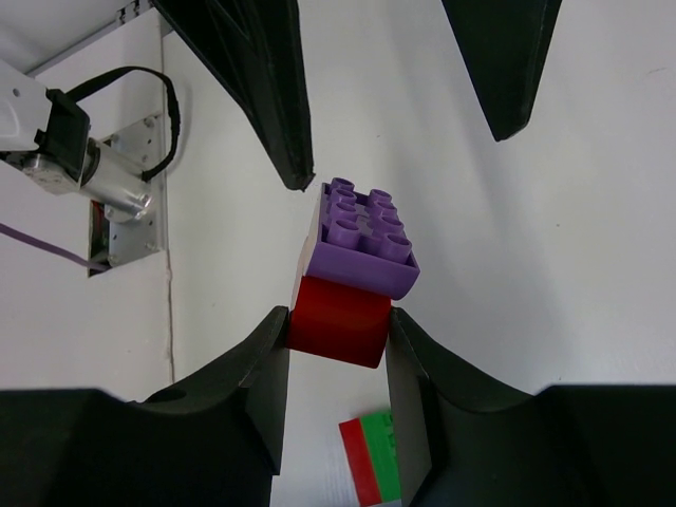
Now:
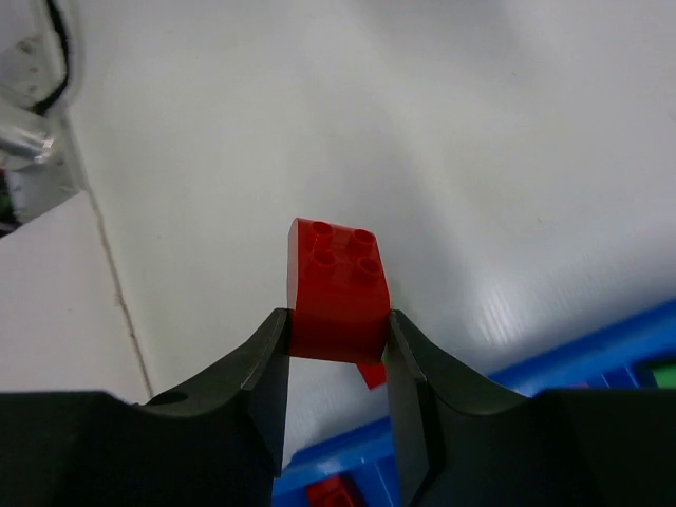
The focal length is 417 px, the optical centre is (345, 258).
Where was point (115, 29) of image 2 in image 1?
[217, 116]
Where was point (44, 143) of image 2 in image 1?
[145, 202]
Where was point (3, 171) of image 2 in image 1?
[109, 222]
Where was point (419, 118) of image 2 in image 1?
[461, 247]
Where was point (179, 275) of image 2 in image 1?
[222, 343]
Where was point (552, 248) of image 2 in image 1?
hidden
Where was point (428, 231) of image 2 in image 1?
hidden
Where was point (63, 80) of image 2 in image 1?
[169, 155]
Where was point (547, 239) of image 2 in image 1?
hidden
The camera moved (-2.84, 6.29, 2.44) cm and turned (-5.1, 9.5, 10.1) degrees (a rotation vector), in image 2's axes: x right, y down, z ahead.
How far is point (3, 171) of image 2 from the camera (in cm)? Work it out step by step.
In image 1: (109, 222)
Lens distortion: small
With the camera's turn undone = (109, 222) rotated by (5.1, -9.5, -10.1) degrees = (-2, 232)
Parallax in y = 232 - 171 = 61 px
Pixels from centre = 232 - 258 = -26 px
Depth = (focal length × move down - pixels from centre × move ahead) / parallax = (417 × 6.29 - (-26) × 2.44) / 61 = (2622.93 - (-63.44)) / 61 = 2686.37 / 61 = 44.0 cm
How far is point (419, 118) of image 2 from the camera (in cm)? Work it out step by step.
In image 1: (461, 247)
Lens distortion: small
With the camera's turn undone = (461, 247) rotated by (5.1, -9.5, -10.1) degrees = (383, 197)
Parallax in y = 197 - 118 = 79 px
Pixels from centre = 197 - 258 = -61 px
Depth = (focal length × move down - pixels from centre × move ahead) / parallax = (417 × 6.29 - (-61) × 2.44) / 79 = (2622.93 - (-148.84)) / 79 = 2771.77 / 79 = 35.1 cm
